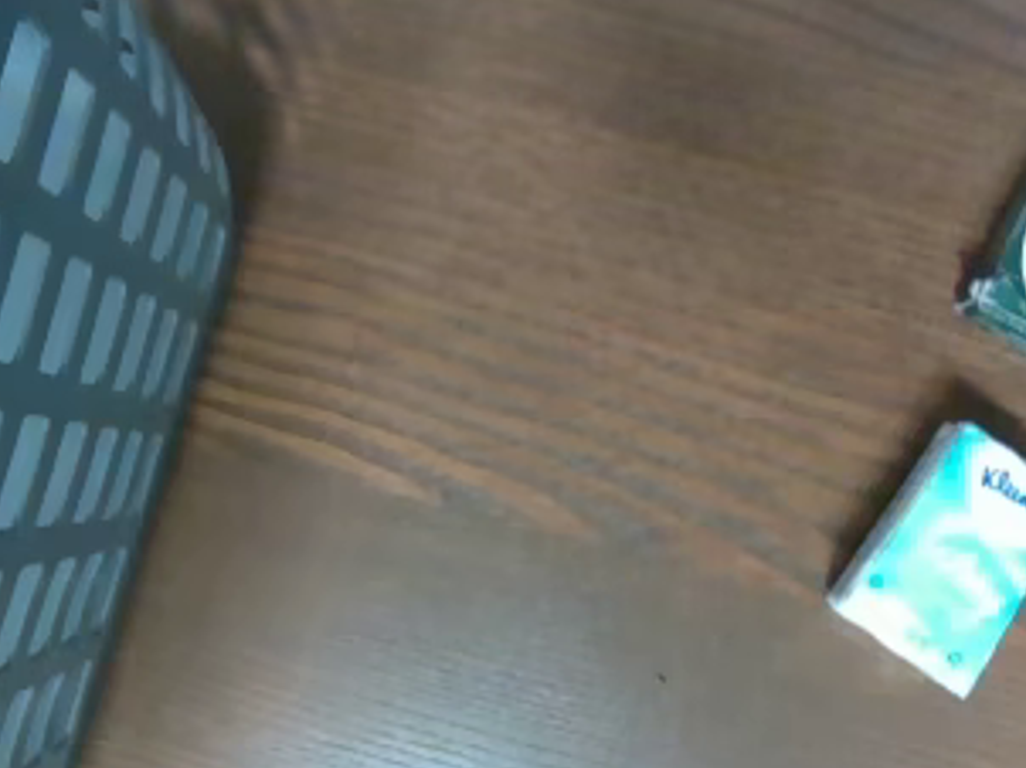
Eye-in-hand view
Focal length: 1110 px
width (the teal tissue pack at [983, 521]) - 5.0 cm
the teal tissue pack at [983, 521] long side - 7.4 cm
